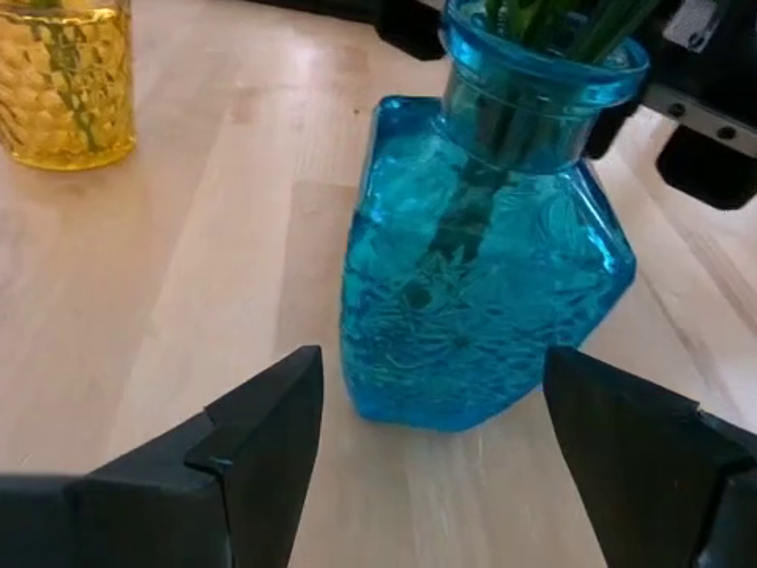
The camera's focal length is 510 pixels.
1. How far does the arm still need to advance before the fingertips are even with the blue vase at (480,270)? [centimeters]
About 2.1 cm.
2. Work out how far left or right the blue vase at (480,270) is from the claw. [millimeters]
Right 12 mm.
